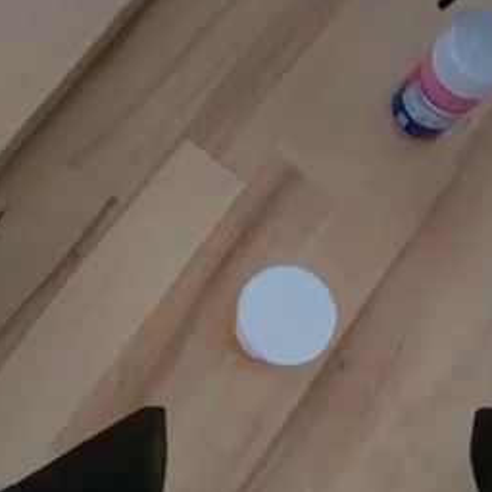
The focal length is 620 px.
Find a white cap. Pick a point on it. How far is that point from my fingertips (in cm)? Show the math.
Where the fingertips would meet: at (329, 441), depth: about 11.0 cm
White cap: at (287, 304), depth: about 27.8 cm
Ahead = object depth - fingertip depth = 27.8 - 11.0 = 16.8 cm
Right of the fingertips: about -0.3 cm
Down from the fingertips: about -3.2 cm
Distance = sqrt(ahead^2 + right^2 + down^2) = sqrt(16.8^2 + (-0.3)^2 + (-3.2)^2) = 17.1 cm
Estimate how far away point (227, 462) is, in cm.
33.5
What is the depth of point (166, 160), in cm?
34.0
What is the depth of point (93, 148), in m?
0.333
